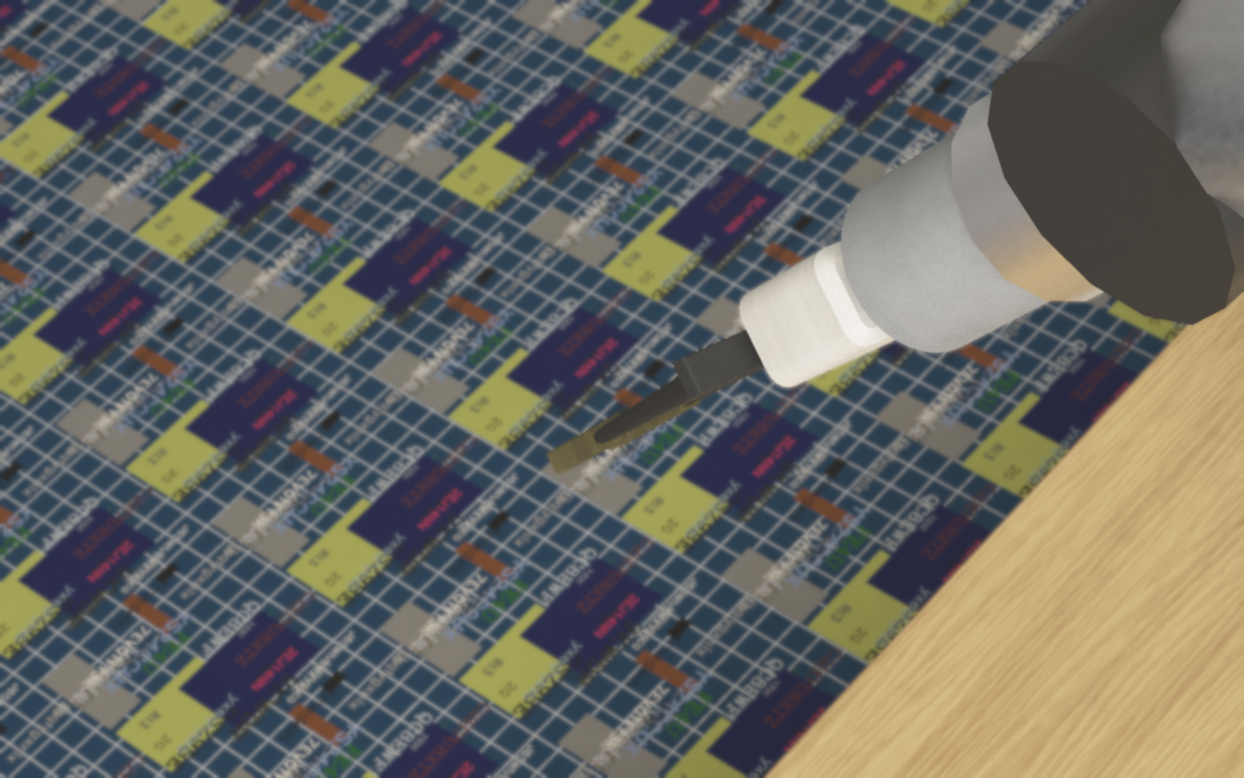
(1) How far away does the point at (226, 620) sit from the point where this was shot? Round it. Spell it out.
Solution: two hundred thirty-eight centimetres
(2) depth from camera for the point at (233, 365)
Round it. Spell it out.
Solution: two hundred fifty-three centimetres
(3) Nearer to camera: the point at (517, 41), or the point at (684, 621)?
Solution: the point at (684, 621)
(4) Give the 3D distance separating the point at (226, 620) and the point at (1235, 255). Round it. Spell it out.
Solution: one hundred fifty-nine centimetres
(5) The point at (1235, 255) is how far from the camera? Round it. Spell it out.
Solution: eighty-five centimetres
(6) The point at (891, 312) — depth? Round it. Spell it out.
Solution: ninety-six centimetres
